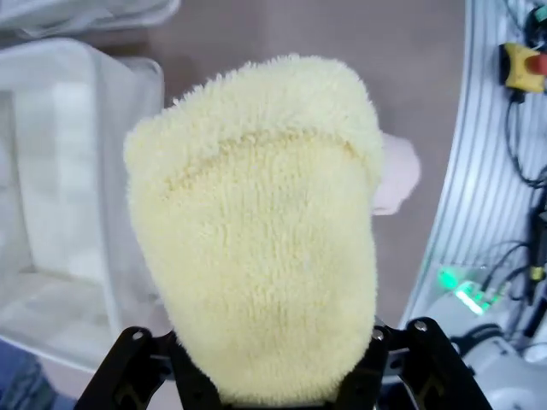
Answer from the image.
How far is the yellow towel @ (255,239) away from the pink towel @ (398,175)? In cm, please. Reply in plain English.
About 21.1 centimetres.
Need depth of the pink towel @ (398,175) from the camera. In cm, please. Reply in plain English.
About 24.7 centimetres.
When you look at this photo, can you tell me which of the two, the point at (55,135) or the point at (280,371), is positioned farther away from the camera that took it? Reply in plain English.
Looks like the point at (55,135).
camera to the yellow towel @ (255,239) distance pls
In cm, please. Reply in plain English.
The camera is 7.1 centimetres from the yellow towel @ (255,239).
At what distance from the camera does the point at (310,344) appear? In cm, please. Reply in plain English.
Its depth is about 7.9 centimetres.
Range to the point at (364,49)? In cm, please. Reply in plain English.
It's 27.3 centimetres away.
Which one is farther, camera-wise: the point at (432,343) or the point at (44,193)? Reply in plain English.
Farther: the point at (44,193)
